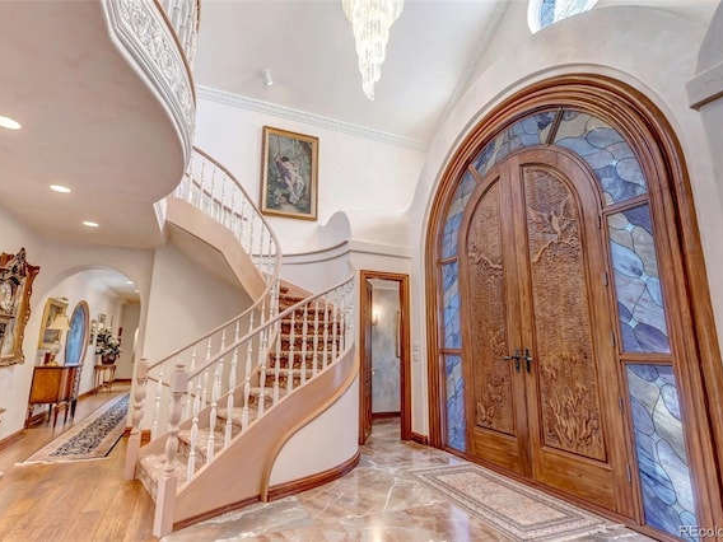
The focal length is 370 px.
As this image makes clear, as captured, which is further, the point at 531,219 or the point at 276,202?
the point at 276,202

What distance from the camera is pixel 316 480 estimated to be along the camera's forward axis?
9.96 feet

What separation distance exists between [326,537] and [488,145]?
3.78 meters

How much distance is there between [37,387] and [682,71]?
309 inches

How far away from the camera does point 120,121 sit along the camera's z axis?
220 cm

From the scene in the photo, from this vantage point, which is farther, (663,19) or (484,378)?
(484,378)

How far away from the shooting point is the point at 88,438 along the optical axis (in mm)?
4680

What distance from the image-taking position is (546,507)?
9.04ft

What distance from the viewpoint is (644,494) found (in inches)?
95.8

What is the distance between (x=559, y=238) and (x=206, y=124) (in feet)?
18.2

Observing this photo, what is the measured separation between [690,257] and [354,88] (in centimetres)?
576

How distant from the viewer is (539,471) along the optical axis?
3.13 m

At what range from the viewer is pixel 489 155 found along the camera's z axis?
399 centimetres

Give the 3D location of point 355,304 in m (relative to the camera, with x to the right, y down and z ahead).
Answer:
(-0.07, 0.40, 4.47)

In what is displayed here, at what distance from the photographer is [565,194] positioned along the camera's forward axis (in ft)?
10.3

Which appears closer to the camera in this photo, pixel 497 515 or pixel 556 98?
pixel 497 515

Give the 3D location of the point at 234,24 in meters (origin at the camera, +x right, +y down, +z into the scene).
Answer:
(-1.86, -3.61, 5.41)

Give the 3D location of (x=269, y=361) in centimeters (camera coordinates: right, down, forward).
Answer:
(-101, 100, 406)

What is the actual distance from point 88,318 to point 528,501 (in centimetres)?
934

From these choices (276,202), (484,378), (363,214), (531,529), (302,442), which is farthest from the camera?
(276,202)

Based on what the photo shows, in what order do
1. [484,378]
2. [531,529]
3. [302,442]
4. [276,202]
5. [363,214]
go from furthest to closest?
[276,202] → [363,214] → [484,378] → [302,442] → [531,529]

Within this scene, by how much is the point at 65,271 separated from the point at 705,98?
6.49 m

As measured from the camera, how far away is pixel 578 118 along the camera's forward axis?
121 inches
